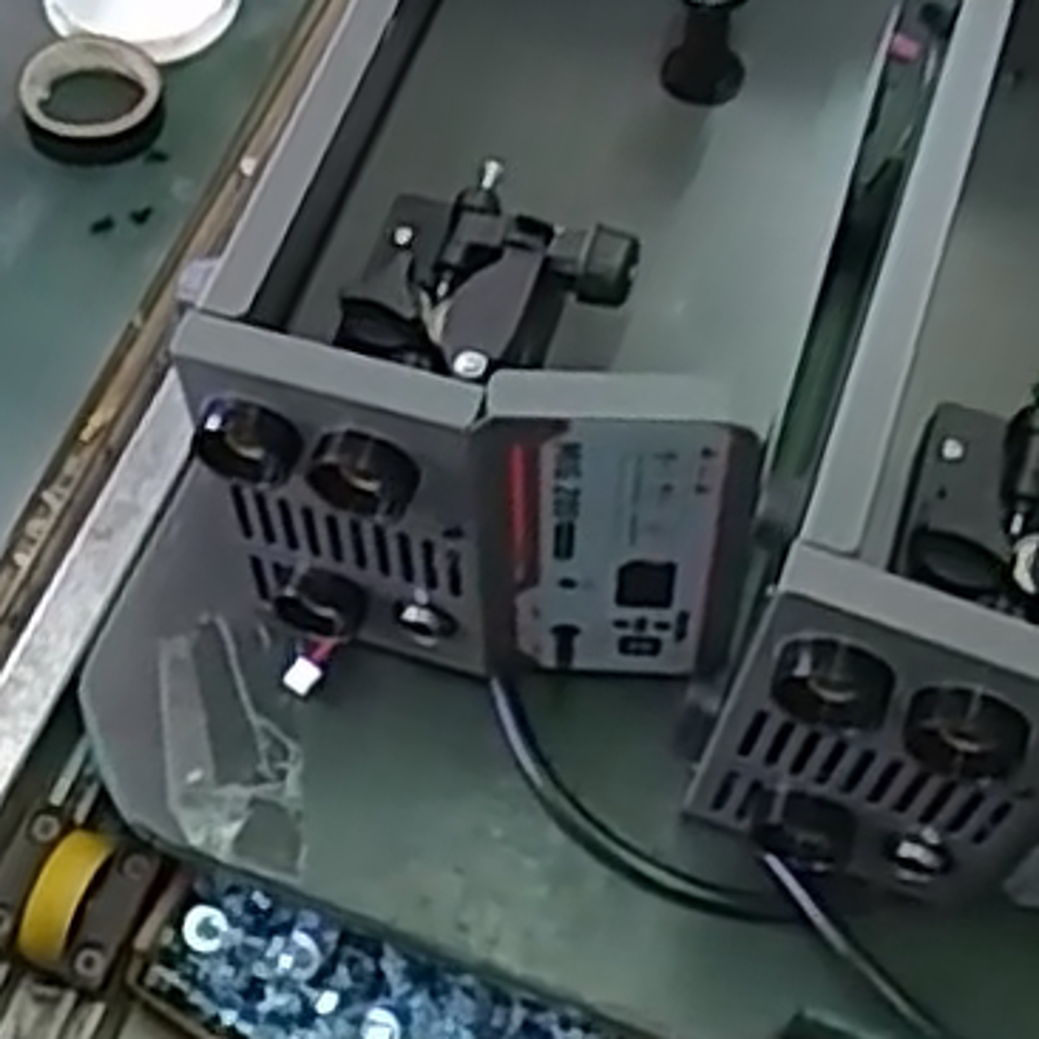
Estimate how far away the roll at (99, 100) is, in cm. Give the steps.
Endpoints: (16, 100), (165, 100)
True size ≈ 6.3 cm
Apparent size = 165 - 16 = 149 px
Focal length ≈ 1790 px
Distance from the camera = focal length × true size / apparent size = 1790 × 6.3 / 149 = 75.7 cm
